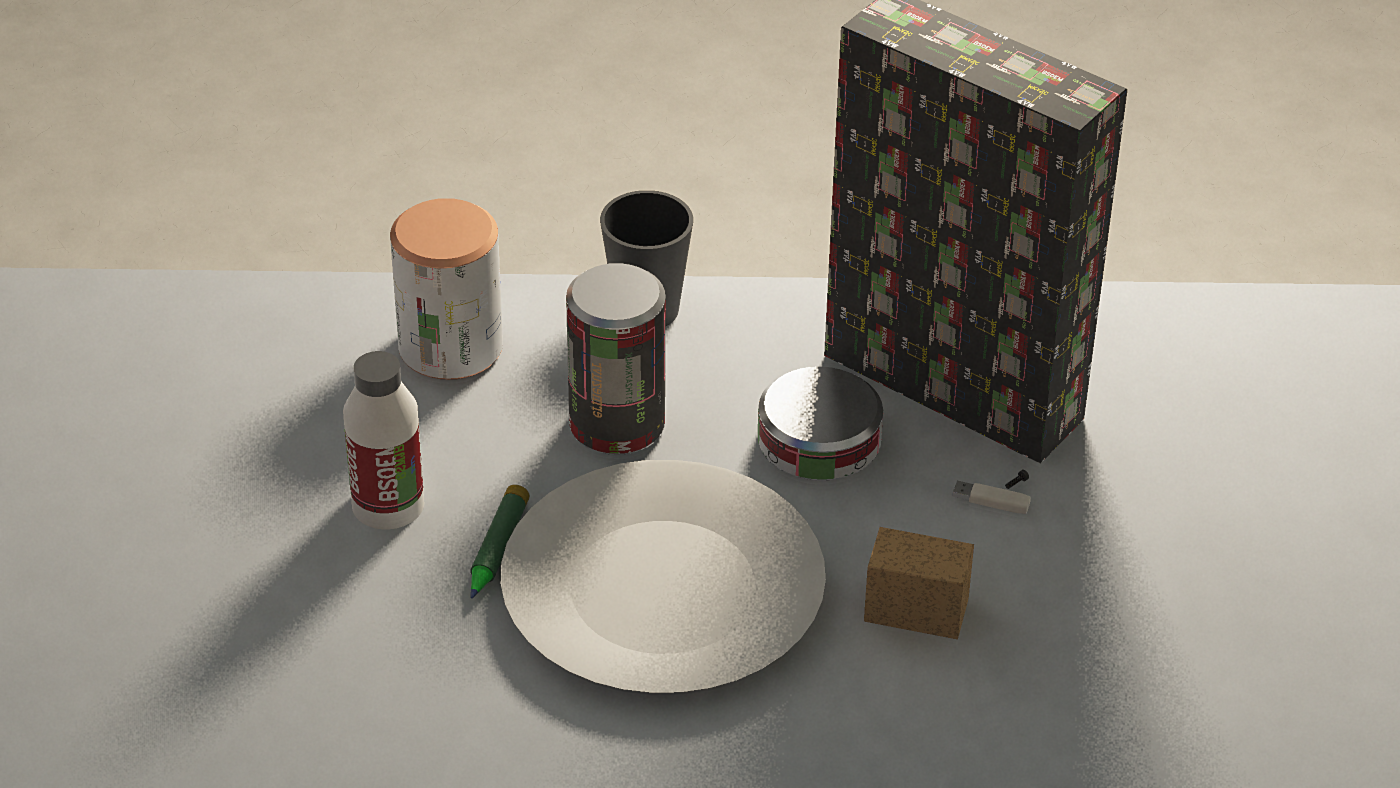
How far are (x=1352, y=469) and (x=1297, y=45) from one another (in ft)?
5.034

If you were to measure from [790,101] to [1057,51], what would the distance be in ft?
1.076

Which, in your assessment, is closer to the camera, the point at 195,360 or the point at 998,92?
the point at 998,92

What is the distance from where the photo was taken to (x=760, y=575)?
1.958 metres

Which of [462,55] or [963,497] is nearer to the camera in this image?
[963,497]

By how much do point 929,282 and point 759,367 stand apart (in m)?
0.162

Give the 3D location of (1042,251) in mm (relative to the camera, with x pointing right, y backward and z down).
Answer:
(221, -1933, -92)

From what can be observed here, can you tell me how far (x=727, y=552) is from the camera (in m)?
1.976

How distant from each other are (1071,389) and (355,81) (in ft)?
5.141

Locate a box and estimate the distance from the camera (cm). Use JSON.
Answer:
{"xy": [969, 221], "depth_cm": 196.0}

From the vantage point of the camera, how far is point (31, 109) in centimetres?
337.3

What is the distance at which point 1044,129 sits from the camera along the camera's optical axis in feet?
6.146

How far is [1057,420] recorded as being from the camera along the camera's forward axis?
80.24 inches

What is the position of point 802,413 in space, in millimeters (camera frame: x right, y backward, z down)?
(69, -2031, 13)

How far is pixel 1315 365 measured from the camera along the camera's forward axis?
2126 mm

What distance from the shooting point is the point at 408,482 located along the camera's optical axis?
1974 mm

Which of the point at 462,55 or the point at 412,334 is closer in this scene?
the point at 412,334

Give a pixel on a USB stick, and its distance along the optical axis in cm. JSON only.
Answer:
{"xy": [992, 497], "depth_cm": 201.0}

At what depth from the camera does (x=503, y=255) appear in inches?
125.65
